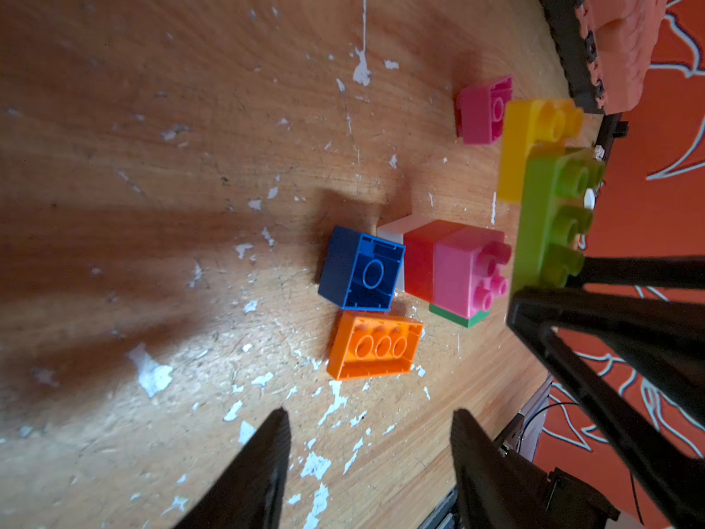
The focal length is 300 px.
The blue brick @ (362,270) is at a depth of 132 mm.
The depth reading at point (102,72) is 81 mm.
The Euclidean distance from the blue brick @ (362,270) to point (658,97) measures 677 mm.
